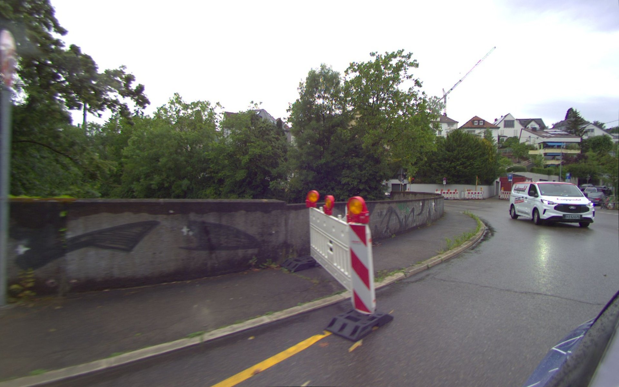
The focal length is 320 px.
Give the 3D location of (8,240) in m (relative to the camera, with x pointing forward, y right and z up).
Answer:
(3.98, -3.69, -0.60)

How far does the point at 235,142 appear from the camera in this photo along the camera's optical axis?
3736 centimetres

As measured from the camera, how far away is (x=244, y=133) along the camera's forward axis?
121 feet

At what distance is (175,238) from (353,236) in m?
4.07

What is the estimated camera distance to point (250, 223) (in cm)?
545

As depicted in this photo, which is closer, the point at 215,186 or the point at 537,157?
the point at 215,186

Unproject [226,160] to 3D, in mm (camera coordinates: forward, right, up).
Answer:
(42850, -10625, 3811)

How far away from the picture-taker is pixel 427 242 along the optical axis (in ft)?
27.4

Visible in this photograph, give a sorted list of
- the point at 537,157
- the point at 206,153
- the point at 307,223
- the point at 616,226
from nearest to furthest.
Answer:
the point at 307,223
the point at 616,226
the point at 206,153
the point at 537,157

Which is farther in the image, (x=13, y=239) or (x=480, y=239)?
(x=480, y=239)

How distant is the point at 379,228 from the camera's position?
836 centimetres

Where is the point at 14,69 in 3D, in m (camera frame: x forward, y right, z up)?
(3.60, -3.27, 1.30)

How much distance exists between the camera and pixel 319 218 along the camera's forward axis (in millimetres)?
5480

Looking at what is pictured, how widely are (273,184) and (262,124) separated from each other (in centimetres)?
737

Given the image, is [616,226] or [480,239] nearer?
[480,239]

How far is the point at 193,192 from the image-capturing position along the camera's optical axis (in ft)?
140

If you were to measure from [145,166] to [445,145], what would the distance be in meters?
39.7

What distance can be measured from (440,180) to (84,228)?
151ft

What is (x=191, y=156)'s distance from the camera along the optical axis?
43690mm

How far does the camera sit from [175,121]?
1761 inches

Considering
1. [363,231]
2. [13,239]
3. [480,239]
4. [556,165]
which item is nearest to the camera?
[13,239]

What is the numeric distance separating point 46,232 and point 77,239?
0.36 metres

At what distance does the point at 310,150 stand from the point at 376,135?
622 cm
